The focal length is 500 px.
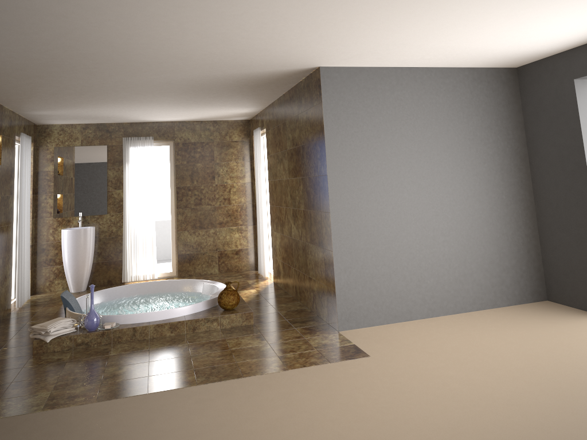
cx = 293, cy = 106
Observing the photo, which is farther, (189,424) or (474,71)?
(474,71)

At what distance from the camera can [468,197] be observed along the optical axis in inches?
202

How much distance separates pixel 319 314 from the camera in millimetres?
5064

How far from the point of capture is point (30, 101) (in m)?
5.82

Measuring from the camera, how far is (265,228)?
7.42 metres

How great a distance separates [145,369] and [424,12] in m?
3.45

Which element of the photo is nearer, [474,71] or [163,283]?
[474,71]

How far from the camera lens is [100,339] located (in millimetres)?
4569

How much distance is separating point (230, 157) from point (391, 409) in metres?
5.73

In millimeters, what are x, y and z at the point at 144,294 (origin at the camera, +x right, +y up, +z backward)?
(-1908, -2412, -6331)

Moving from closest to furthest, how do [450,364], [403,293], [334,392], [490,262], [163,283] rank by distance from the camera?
[334,392]
[450,364]
[403,293]
[490,262]
[163,283]

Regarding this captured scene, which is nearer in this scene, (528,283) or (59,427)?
(59,427)

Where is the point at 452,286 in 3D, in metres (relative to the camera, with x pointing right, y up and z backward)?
(1.58, -1.79, -4.92)

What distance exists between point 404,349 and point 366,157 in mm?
1719

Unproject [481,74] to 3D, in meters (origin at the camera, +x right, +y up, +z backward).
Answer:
(2.05, 0.34, -5.42)

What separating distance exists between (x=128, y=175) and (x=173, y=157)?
30.8 inches

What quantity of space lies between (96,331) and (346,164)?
2801mm

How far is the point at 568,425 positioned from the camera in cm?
265

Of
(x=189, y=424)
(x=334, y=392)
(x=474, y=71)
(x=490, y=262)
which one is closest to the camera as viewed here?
(x=189, y=424)

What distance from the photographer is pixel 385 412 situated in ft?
9.62

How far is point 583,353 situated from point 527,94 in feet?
8.68

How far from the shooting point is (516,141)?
5.40m

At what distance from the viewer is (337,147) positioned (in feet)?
15.9
